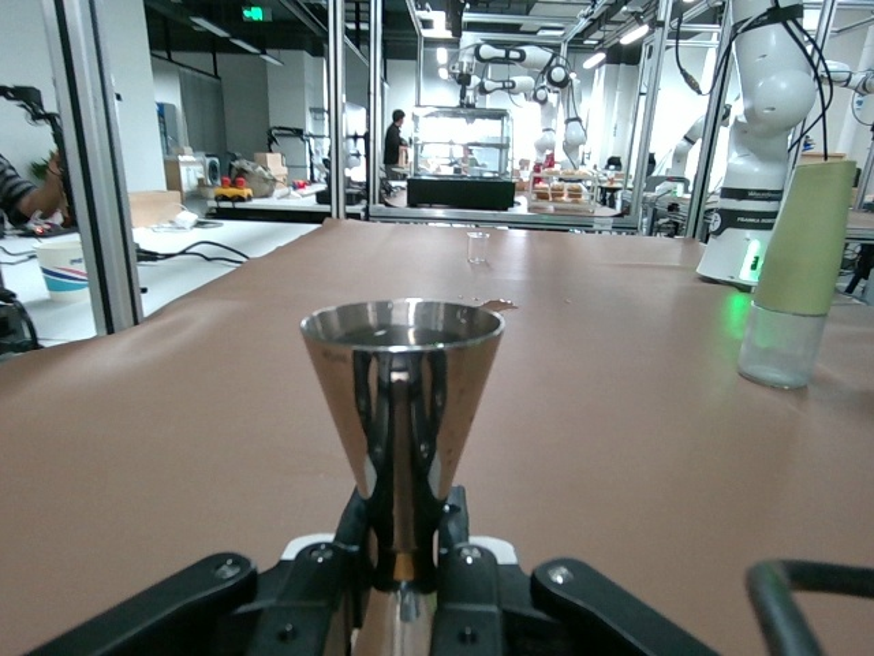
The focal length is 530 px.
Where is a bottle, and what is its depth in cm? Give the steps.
Pixel: (800, 274)
Edges: (768, 385), (830, 159)
Span in the image = √((830 − 768)² + (385 − 159)²) = 234 px
Actual span ≈ 23.9 cm
Depth = focal length × actual span ÷ span in the image = 530 × 23.9 ÷ 234 = 54.1 cm
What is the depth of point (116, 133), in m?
0.58
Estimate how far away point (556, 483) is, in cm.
39.2
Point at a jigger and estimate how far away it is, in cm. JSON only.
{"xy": [400, 406], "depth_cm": 10.4}
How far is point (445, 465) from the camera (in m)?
0.12
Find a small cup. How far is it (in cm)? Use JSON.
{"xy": [478, 249], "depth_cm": 128.6}
